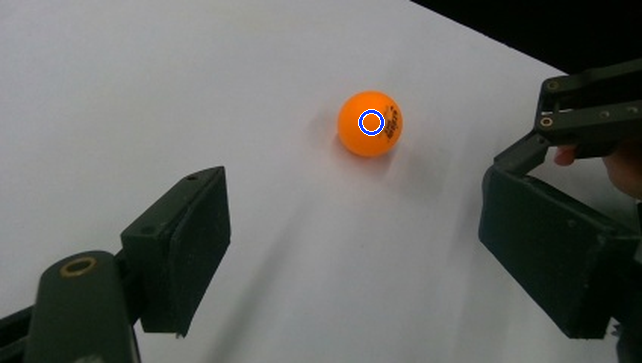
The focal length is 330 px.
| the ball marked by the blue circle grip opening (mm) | 37 |
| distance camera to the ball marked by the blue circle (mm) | 187 |
